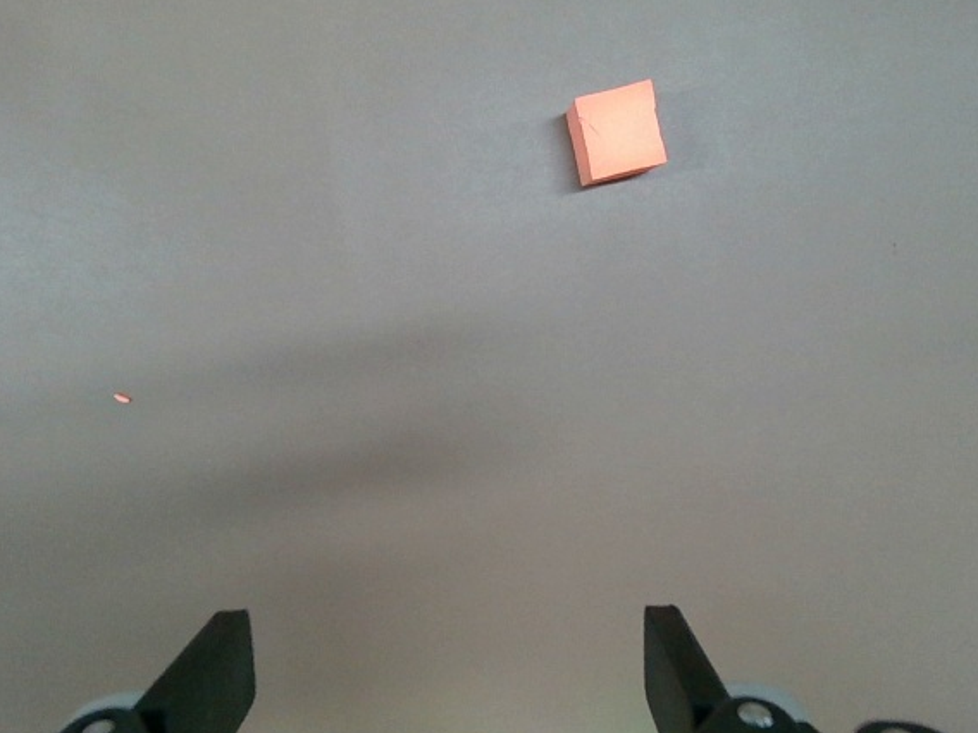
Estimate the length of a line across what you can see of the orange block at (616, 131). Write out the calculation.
Physical span ≈ 6.6 cm
Edges: (607, 91), (627, 176)
Span in the image = sqrt((627 - 607)^2 + (176 - 91)^2) = 87 px
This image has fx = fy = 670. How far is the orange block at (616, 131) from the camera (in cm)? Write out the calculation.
Distance from the camera = focal length * physical span / span in the image = 670 * 6.6 / 87 = 50.8 cm
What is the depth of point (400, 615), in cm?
64.7
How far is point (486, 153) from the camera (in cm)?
56.1
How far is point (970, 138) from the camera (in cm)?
55.9
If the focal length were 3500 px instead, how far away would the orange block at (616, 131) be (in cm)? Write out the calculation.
Distance from the camera = focal length * physical span / span in the image = 3500 * 6.6 / 87 = 265.5 cm
